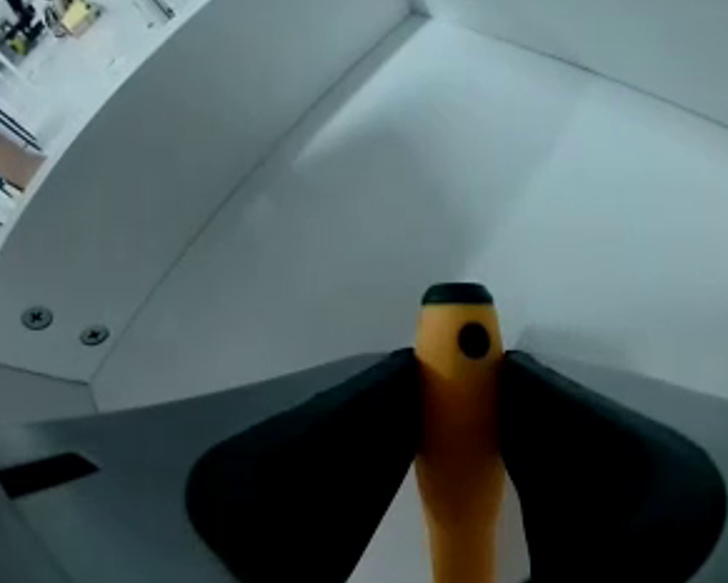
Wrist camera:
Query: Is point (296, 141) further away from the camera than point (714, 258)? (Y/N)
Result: Y
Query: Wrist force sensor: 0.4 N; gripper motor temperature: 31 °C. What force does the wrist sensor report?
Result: 0.4 N.
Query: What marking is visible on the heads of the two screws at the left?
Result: A cross-shaped recess.
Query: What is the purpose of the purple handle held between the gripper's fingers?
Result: The handle is orange, not purple; its purpose is not shown.
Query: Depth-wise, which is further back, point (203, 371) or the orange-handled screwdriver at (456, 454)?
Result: point (203, 371)
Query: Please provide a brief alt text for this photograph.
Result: Robot gripper holding a tool inside a white compartment.
